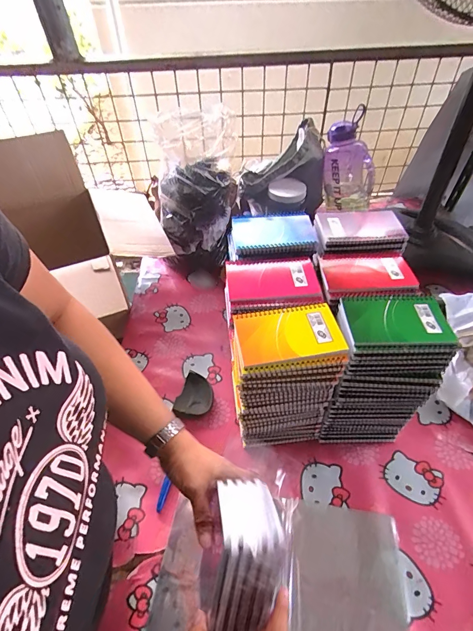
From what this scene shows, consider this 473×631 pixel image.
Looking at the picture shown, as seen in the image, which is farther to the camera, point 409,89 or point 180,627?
point 409,89

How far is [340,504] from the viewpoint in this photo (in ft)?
1.729

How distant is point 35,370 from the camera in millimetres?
231

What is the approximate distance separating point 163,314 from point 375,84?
79.1 cm

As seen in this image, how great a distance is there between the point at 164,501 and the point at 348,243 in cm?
49.3

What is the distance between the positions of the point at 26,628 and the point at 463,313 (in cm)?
83.1

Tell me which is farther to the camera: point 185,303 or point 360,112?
point 360,112

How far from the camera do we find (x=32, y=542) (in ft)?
0.632

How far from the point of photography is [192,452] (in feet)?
1.335

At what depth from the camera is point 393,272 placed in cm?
51.5

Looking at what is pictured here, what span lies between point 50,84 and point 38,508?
3.194 ft

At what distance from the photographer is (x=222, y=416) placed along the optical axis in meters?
0.627

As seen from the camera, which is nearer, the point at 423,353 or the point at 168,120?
the point at 423,353

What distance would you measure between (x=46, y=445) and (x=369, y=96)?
1040 millimetres

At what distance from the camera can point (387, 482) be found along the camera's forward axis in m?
0.550

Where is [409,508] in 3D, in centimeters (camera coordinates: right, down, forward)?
(26.5, 29.5, 52.4)

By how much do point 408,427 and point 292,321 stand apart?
326 mm

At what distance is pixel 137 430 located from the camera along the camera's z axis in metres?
0.414

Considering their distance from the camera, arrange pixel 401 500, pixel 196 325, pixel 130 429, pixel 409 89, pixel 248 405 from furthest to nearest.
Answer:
pixel 409 89
pixel 196 325
pixel 401 500
pixel 248 405
pixel 130 429

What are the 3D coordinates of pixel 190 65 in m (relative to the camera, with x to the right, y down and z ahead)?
(-0.112, -0.612, 0.839)

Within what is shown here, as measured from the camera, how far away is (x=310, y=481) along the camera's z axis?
0.552m

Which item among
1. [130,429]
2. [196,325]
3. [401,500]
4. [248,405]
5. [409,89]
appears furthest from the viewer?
[409,89]

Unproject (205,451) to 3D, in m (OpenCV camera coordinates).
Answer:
(-0.038, 0.167, 0.421)
